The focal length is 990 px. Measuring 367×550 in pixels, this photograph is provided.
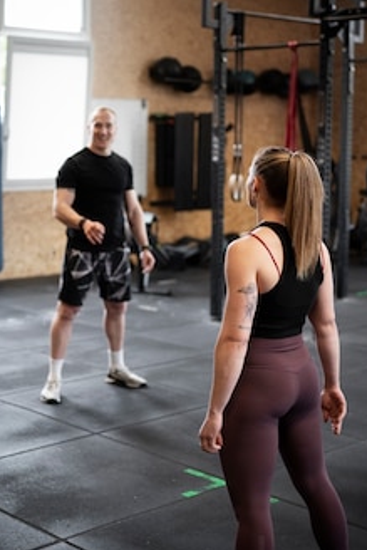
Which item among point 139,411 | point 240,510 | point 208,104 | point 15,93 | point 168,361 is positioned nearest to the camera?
point 240,510

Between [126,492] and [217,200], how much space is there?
11.9 feet

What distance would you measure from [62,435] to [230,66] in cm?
753

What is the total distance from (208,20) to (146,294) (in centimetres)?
265

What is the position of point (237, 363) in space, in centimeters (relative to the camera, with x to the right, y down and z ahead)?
(13, 22, 250)

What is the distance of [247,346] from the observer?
99.5 inches

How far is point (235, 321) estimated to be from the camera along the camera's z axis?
2487 mm

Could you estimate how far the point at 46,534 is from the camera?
3513 mm

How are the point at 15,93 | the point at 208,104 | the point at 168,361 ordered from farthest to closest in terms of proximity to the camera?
the point at 208,104 → the point at 15,93 → the point at 168,361

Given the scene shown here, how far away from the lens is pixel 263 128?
11921 mm

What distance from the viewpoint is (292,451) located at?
2.67 m

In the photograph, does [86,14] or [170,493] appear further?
[86,14]

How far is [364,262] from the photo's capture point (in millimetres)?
10981

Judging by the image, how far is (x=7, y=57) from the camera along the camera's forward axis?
932 centimetres

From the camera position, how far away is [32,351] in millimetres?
6451

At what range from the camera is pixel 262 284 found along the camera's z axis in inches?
99.5

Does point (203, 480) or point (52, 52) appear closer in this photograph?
point (203, 480)

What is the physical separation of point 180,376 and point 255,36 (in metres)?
6.75

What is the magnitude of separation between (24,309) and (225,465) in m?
5.66

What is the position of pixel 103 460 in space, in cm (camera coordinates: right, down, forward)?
(-35, 79, 427)

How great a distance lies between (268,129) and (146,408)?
24.3 feet

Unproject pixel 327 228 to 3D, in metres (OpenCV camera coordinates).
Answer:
(1.06, -0.34, 7.31)

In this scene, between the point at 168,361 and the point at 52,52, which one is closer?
the point at 168,361
